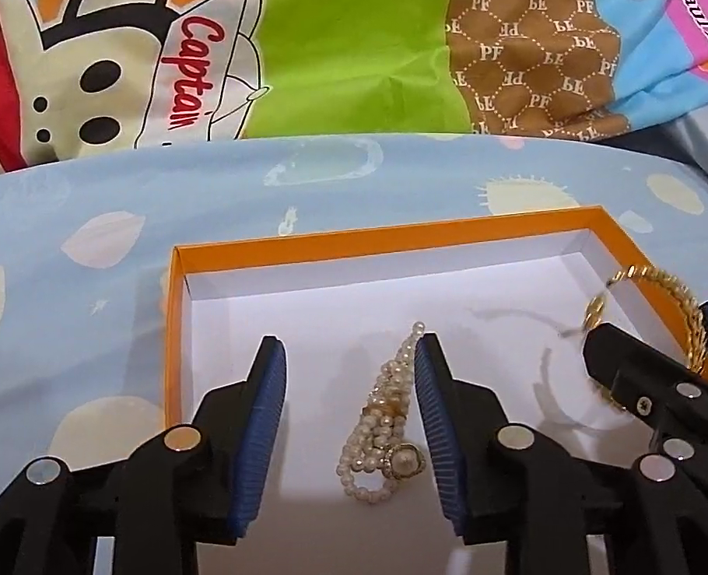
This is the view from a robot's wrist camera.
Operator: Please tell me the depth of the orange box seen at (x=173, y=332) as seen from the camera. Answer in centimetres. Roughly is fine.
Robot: 16
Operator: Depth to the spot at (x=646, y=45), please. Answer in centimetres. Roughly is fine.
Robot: 32
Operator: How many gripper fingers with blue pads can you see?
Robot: There are two gripper fingers with blue pads.
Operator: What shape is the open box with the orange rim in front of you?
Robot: The box is rectangular.
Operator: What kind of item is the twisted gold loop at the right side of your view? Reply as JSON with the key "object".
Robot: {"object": "bracelet"}
